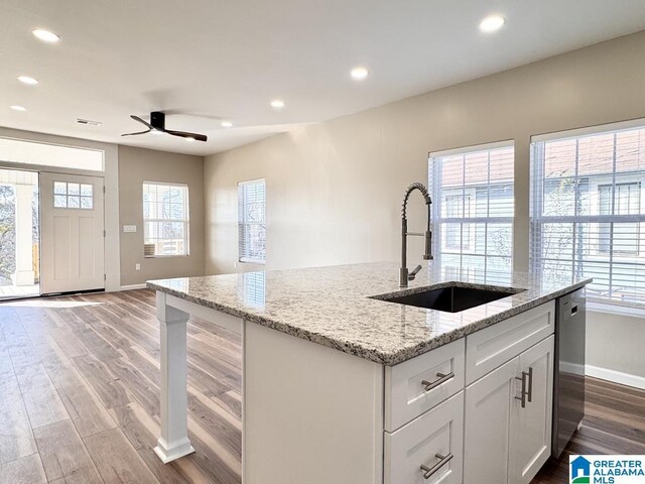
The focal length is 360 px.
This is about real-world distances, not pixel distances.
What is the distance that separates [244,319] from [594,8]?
303 cm

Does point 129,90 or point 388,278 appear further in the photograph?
point 129,90

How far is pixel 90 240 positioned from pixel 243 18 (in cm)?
545

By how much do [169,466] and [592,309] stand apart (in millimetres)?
3325

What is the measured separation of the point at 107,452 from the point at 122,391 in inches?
30.0

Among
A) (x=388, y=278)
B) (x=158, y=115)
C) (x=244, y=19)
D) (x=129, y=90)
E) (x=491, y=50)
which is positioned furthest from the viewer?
(x=158, y=115)

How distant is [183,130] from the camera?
571 centimetres

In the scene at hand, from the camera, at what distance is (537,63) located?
3244 millimetres

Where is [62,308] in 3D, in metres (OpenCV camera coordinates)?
(-3.76, 0.96, 5.27)

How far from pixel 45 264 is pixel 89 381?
419 centimetres

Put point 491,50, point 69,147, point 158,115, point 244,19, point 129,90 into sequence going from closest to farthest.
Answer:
point 244,19 → point 491,50 → point 129,90 → point 158,115 → point 69,147

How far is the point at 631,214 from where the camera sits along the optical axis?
2836 mm

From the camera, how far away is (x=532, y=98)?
3285 millimetres

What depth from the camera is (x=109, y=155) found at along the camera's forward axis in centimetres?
657

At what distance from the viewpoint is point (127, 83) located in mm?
3730

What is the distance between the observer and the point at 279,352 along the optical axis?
115 centimetres

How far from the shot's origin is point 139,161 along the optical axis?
22.7 ft

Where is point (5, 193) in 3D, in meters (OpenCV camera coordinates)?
(-6.02, -0.93, 6.92)

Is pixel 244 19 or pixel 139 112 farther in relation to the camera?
pixel 139 112

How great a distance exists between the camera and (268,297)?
1476mm

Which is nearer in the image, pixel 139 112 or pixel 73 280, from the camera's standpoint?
pixel 139 112

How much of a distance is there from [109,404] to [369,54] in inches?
131

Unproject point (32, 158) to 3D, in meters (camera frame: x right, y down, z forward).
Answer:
(-4.61, -1.32, 5.80)
